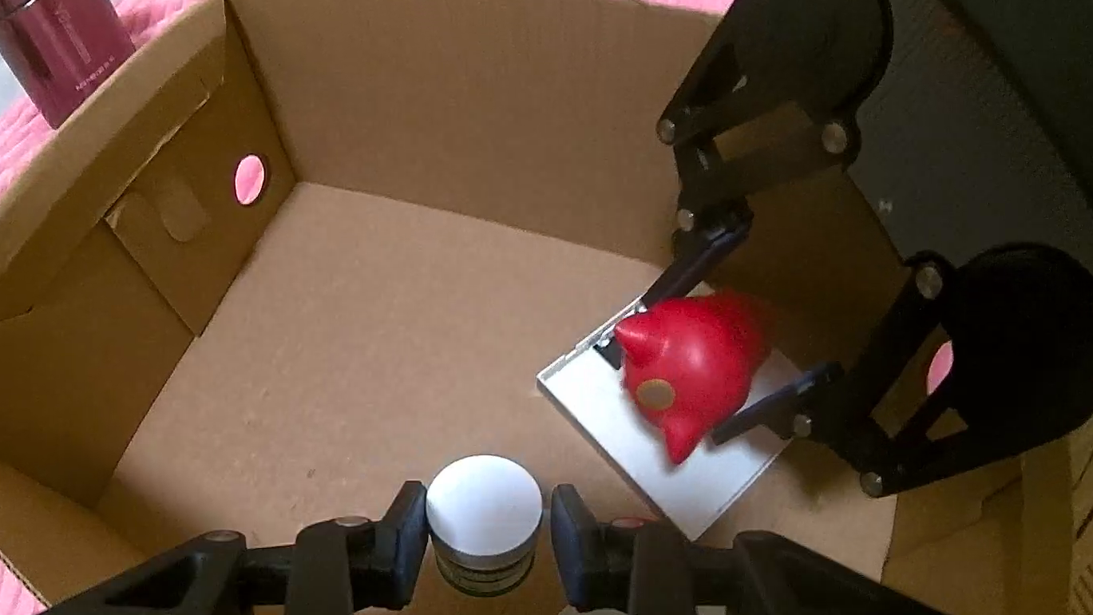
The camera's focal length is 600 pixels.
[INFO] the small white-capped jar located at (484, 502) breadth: 2.7cm.
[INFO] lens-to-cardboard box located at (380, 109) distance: 24.4cm.
